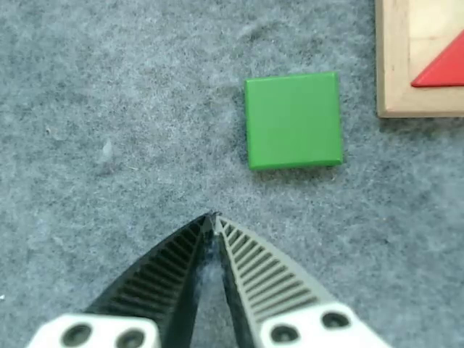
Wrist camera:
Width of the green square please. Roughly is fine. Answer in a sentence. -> A gripper closing on the green square needs an opening of about 3cm.
